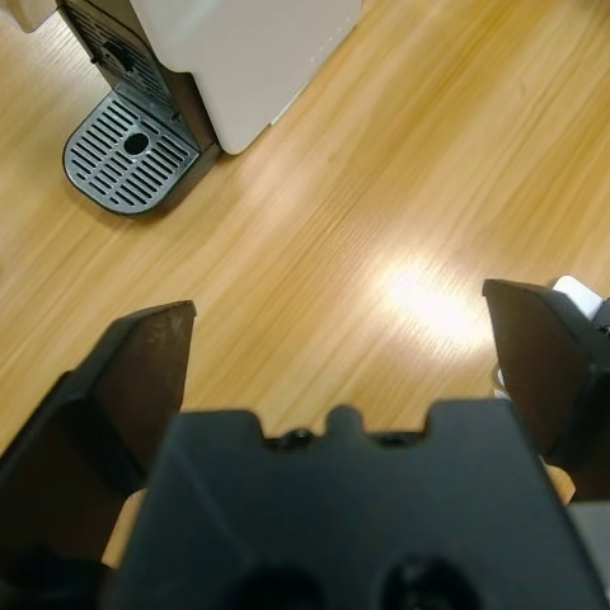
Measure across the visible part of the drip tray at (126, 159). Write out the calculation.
Real size: about 8.3 cm
Edge pixels: (82, 124), (167, 193)
Apparent size = sqrt((167 - 82)^2 + (193 - 124)^2) = 109 px
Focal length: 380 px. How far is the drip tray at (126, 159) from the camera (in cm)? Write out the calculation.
Depth = focal length * real size / apparent size = 380 * 8.3 / 109 = 28.9 cm
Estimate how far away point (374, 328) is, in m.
0.31
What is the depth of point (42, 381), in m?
0.28
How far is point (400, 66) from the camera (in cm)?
33.4
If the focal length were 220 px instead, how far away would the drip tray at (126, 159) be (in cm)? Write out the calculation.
Depth = focal length * real size / apparent size = 220 * 8.3 / 109 = 16.8 cm
